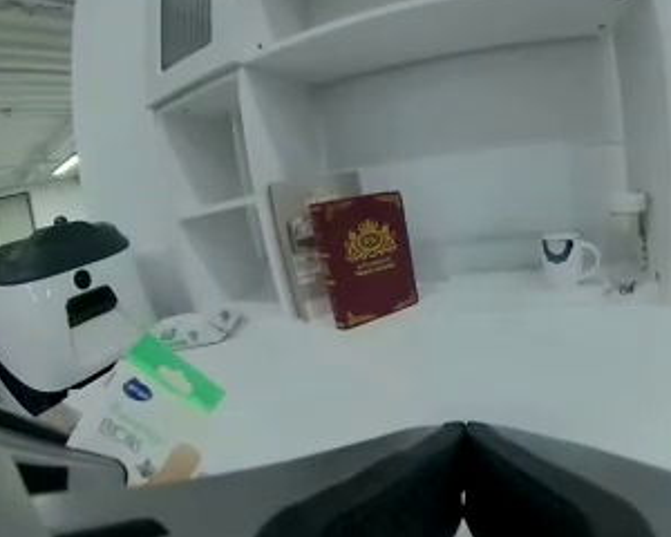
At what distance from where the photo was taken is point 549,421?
0.263m

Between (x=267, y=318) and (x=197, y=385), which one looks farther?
(x=267, y=318)

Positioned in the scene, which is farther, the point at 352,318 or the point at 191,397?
the point at 352,318

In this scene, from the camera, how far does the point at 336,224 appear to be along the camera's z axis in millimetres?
590

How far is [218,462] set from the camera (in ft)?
1.171

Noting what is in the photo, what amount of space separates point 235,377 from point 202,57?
607 mm

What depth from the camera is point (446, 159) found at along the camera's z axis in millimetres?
709

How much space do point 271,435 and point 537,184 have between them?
665 millimetres

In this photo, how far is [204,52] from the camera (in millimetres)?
646

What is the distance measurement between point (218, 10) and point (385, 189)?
1.740 ft

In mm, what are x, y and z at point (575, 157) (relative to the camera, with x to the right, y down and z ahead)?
(485, -239, 558)

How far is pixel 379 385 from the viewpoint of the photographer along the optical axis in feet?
1.385

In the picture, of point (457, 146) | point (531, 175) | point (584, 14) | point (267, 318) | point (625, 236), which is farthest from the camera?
point (267, 318)

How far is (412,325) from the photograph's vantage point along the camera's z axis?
566 millimetres

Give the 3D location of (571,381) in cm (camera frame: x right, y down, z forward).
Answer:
(25.1, 13.3, 30.2)

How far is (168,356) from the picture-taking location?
0.227 metres

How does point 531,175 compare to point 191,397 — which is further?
point 531,175

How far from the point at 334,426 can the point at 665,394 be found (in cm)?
35.9

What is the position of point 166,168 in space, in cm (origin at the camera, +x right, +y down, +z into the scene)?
(-40.8, -22.5, 81.1)

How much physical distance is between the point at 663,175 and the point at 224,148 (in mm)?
1019

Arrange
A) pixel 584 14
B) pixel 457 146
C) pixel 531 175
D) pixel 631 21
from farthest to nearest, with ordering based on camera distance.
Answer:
pixel 457 146 → pixel 531 175 → pixel 584 14 → pixel 631 21

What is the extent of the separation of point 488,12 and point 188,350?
2.716 feet

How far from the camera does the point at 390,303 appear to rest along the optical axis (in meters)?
0.640
